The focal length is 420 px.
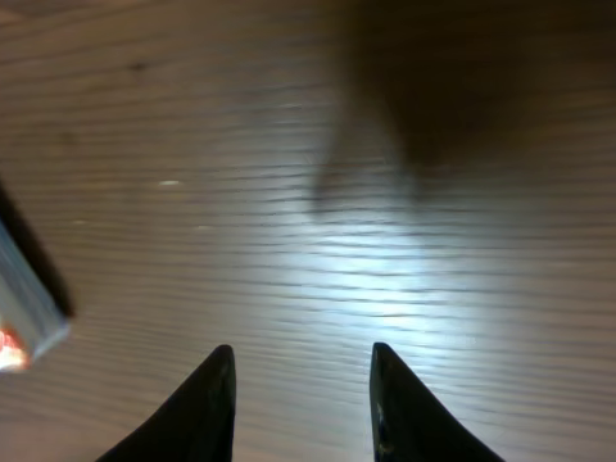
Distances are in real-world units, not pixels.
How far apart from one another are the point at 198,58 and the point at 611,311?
0.134 metres

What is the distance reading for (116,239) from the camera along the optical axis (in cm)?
15.1

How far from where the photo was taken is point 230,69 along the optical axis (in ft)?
0.374

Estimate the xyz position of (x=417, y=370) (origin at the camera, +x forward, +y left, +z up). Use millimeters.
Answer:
(141, -37, -47)

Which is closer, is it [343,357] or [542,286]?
[542,286]

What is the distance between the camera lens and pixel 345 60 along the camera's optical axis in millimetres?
106

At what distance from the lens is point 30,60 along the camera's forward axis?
128 mm

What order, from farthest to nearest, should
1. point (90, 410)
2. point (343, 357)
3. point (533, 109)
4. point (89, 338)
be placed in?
point (90, 410) → point (89, 338) → point (343, 357) → point (533, 109)

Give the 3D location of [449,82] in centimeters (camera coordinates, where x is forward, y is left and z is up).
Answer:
(10.2, -3.5, 3.6)

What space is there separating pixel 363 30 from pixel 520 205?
2.38 inches

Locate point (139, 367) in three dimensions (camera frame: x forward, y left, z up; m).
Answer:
(0.178, 0.073, -0.059)

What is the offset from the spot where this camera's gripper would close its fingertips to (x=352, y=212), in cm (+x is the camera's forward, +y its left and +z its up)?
(2.8, -1.5, 4.0)

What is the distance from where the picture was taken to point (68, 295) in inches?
6.69

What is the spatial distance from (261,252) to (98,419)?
0.461 ft

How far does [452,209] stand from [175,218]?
3.47 inches

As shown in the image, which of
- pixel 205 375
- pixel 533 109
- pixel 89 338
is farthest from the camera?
pixel 89 338

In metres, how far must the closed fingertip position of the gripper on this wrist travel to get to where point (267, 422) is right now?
0.090

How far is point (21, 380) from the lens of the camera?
206mm

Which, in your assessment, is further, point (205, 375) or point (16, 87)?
point (16, 87)

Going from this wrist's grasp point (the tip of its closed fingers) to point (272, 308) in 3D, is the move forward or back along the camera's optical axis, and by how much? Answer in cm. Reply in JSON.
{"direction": "forward", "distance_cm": 5.1}

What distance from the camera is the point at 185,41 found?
4.48 inches

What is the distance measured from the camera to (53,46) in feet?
0.408

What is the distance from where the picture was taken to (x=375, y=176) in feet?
0.383

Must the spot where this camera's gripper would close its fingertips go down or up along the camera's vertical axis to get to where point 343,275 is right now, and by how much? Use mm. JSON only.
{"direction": "up", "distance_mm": 20}

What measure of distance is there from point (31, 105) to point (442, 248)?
14.0 cm

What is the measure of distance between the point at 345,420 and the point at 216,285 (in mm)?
72

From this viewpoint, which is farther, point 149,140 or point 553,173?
point 149,140
